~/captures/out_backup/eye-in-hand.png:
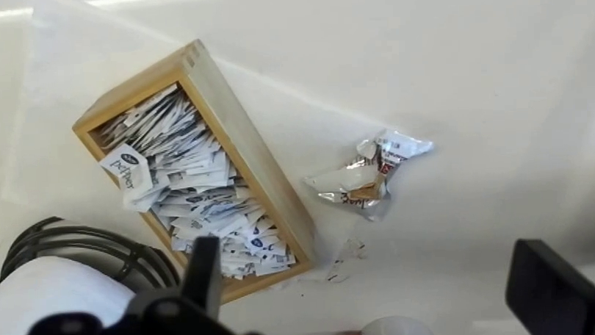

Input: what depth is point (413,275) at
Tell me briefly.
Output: Estimated at 479 millimetres.
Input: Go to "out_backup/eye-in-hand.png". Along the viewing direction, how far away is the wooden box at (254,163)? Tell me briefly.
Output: Looks like 372 millimetres.
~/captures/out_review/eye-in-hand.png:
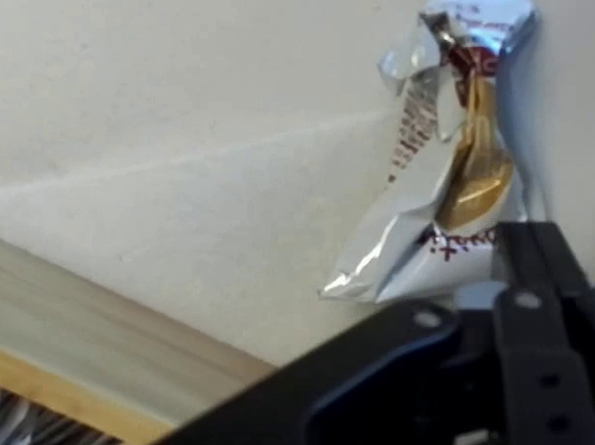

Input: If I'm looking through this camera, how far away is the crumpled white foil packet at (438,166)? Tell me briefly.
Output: 192 millimetres.
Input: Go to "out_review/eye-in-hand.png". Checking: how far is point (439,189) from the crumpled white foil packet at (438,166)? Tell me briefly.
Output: They're about 7 millimetres apart.
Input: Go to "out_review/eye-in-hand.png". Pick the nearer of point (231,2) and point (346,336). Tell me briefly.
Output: That's point (346,336).
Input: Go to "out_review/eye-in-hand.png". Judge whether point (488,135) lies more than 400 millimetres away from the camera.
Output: No
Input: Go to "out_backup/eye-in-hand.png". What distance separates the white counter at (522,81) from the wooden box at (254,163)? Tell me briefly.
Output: I'd say 197 millimetres.
